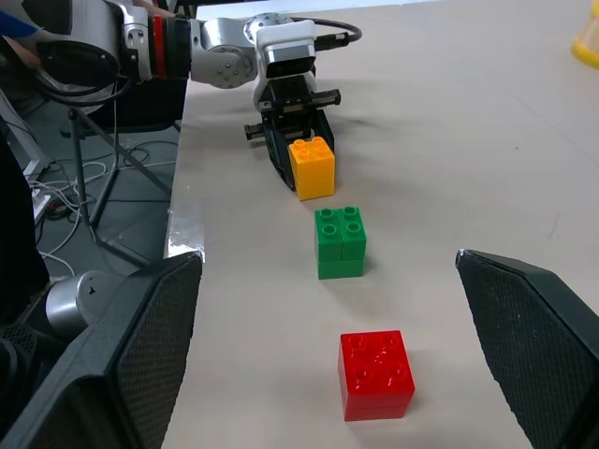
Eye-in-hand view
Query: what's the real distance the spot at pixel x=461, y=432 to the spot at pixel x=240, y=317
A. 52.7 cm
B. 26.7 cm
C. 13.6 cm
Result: C
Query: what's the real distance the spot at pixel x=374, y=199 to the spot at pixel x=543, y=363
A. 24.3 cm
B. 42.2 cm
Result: A
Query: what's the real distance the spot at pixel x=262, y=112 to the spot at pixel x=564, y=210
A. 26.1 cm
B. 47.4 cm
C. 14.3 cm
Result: A
